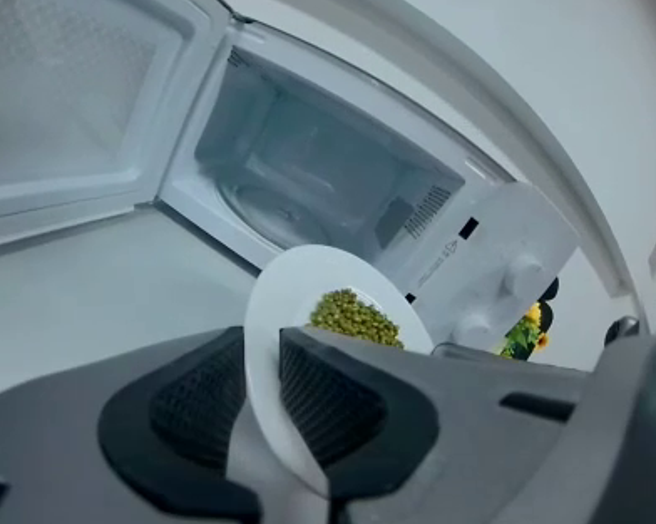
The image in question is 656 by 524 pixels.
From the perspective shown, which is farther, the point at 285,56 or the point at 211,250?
the point at 211,250

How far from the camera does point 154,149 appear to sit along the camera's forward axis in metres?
0.201

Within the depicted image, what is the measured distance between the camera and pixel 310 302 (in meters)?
0.154

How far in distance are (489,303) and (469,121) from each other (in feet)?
3.243

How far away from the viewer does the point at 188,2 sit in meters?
0.112

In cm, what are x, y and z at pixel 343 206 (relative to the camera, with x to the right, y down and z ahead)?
(3.5, -11.3, 52.2)

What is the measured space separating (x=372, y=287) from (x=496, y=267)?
0.464ft

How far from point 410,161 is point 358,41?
72.9 centimetres

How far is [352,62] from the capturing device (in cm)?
19.3

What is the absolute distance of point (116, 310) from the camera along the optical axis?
0.518ft

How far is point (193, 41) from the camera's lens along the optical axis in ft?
0.482

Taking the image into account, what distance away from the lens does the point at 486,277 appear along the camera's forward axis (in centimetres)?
24.4

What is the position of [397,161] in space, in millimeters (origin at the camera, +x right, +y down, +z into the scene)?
(139, -185, 465)

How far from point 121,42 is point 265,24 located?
14.5 centimetres

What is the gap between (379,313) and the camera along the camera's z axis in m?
0.178

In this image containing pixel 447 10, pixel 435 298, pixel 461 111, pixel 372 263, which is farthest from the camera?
pixel 461 111

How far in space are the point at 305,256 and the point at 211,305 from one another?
0.132 m

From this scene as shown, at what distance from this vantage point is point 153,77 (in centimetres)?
14.5

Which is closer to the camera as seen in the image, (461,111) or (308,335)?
(308,335)

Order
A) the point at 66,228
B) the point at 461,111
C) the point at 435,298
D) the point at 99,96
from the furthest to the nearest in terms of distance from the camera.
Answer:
the point at 461,111 > the point at 435,298 > the point at 66,228 > the point at 99,96

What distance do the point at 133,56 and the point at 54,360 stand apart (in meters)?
0.232

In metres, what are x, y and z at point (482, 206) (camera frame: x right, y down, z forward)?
(0.161, -0.050, 0.249)

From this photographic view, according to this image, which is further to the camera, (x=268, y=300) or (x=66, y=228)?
(x=66, y=228)
